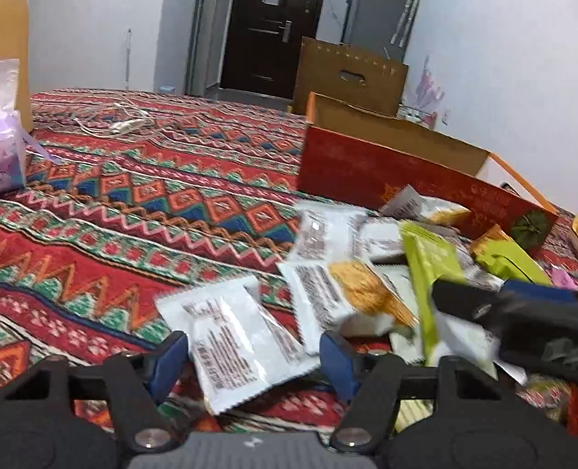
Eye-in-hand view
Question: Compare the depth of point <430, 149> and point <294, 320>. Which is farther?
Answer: point <430, 149>

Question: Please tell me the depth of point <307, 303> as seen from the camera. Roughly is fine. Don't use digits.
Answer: one hundred eighty-three millimetres

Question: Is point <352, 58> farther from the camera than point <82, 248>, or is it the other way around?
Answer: point <352, 58>

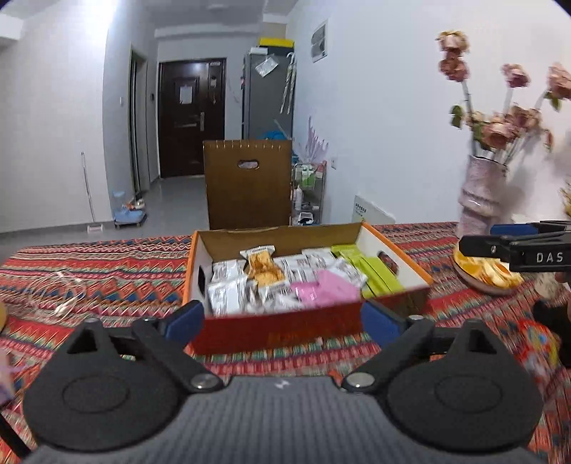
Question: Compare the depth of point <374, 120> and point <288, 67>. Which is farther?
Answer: point <288, 67>

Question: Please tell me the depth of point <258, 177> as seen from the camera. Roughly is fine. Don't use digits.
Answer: one thousand one hundred thirty-one millimetres

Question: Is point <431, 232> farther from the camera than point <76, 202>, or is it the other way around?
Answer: point <76, 202>

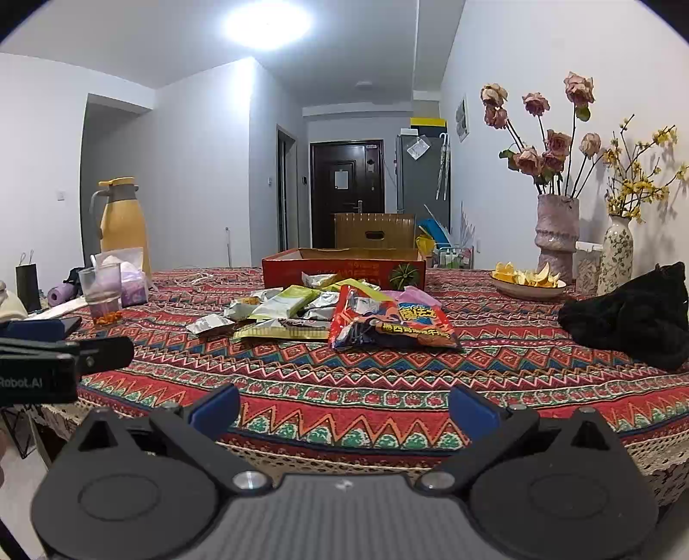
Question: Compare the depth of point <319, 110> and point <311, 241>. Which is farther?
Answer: point <311, 241>

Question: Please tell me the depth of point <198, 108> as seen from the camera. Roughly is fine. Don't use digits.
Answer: two thousand six hundred forty-six millimetres

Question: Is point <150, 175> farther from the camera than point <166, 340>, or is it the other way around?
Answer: point <150, 175>

